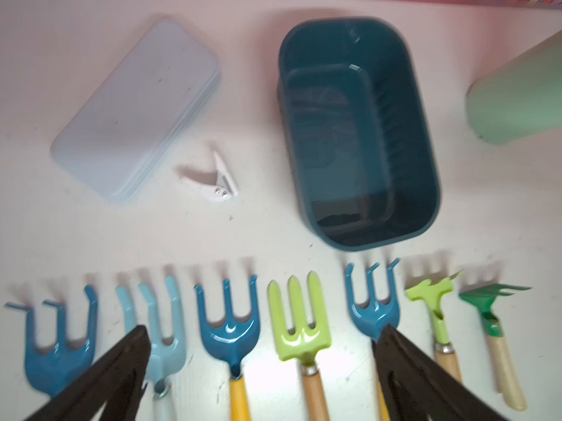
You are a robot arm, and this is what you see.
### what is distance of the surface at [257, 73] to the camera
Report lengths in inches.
12.4 inches from the camera.

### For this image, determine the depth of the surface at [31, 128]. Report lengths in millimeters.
Roughly 246 millimeters from the viewpoint.

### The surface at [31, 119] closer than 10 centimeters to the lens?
No.

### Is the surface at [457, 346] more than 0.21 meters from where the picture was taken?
Yes.

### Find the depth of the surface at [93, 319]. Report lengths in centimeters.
Estimated at 24.7 centimeters.

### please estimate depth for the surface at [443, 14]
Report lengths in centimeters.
About 39.7 centimeters.

